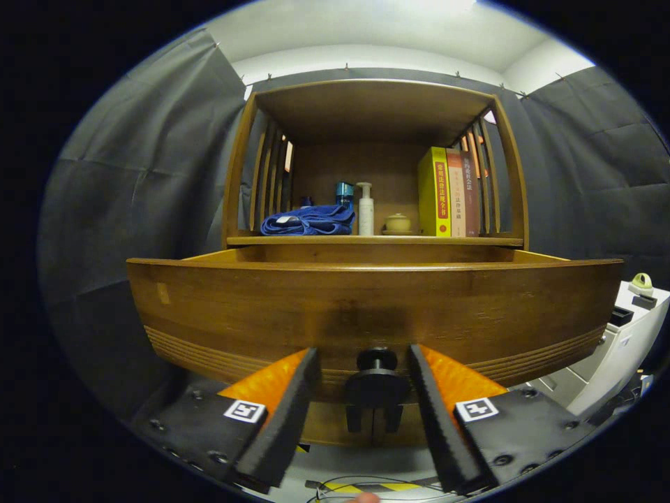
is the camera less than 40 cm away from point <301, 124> No
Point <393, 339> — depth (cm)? 13.2 cm
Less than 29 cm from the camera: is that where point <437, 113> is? No
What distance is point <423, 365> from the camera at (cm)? 10.2 cm
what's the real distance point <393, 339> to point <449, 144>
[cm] 74.4 cm
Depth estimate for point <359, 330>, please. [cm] 13.4 cm
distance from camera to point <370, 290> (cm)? 13.0 cm
